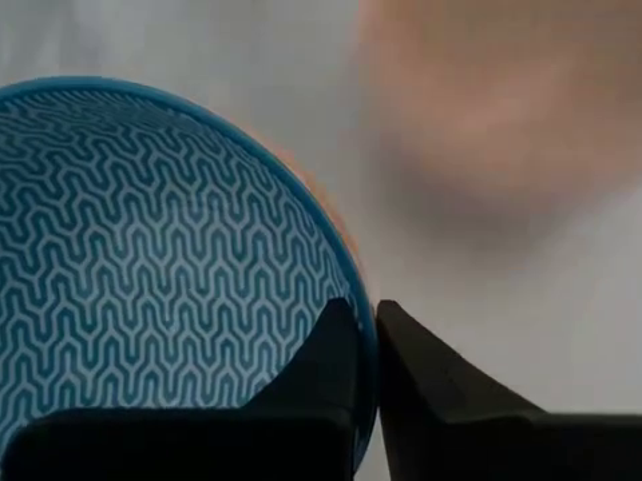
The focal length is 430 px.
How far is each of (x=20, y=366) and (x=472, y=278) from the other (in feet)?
0.75

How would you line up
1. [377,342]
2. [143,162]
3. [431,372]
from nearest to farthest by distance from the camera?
1. [431,372]
2. [377,342]
3. [143,162]

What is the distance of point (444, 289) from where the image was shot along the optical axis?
0.26 meters

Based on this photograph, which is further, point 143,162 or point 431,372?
point 143,162

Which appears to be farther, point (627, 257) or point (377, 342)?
point (627, 257)

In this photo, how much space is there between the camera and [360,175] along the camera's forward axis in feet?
0.98

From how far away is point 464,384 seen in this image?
6.4 cm

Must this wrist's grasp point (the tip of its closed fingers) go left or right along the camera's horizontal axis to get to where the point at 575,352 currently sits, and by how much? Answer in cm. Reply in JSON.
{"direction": "right", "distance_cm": 13.3}

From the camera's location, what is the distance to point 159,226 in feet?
0.45

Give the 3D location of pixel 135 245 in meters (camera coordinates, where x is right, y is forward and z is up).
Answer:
(-0.059, 0.138, -0.002)

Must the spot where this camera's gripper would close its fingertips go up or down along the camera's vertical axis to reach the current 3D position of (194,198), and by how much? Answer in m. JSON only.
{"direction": "up", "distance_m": 0.032}

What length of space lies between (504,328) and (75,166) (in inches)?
9.07

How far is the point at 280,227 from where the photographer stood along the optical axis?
12.5 centimetres

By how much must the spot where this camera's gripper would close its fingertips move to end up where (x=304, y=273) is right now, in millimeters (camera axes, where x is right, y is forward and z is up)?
(-15, 16, 10)

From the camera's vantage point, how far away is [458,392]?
0.06 meters

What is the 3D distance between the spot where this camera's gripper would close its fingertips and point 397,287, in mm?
161

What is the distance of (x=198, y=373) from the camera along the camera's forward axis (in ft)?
0.45

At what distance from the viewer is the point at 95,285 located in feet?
0.46

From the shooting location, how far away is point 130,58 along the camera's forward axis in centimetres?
35.4

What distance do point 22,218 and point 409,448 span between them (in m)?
0.13

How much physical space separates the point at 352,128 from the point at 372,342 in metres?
0.24

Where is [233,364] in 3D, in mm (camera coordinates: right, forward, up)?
(-28, 136, -39)

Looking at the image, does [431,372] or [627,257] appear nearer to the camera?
[431,372]

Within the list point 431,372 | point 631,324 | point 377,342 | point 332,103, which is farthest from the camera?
point 332,103

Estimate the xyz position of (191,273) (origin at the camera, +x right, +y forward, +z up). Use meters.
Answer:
(-0.041, 0.138, -0.010)

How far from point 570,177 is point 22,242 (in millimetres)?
275

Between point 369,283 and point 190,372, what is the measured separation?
149mm
